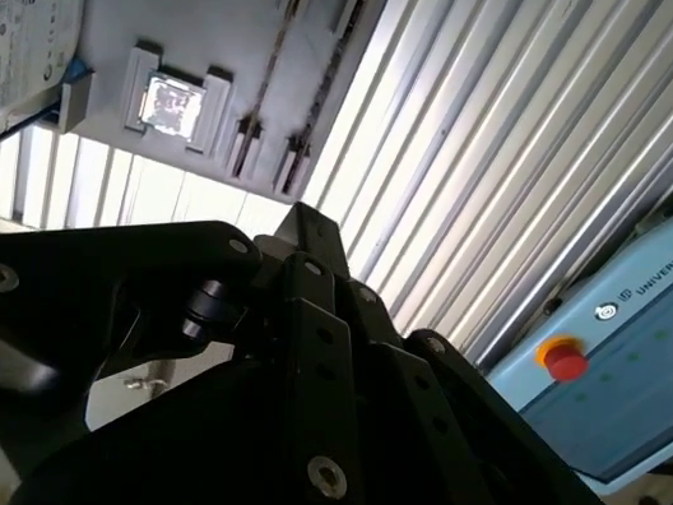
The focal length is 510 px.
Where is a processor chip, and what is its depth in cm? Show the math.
Position in the image: (172, 102)
Endpoints: (144, 97), (199, 116)
Apparent span = √((199 - 144)² + (116 - 97)²) = 58 px
Real span ≈ 3.7 cm
Depth = focal length · real span / apparent span = 510 · 3.7 / 58 = 32.5 cm
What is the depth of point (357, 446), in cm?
7.1
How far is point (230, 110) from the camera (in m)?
0.340
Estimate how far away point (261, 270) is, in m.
0.116
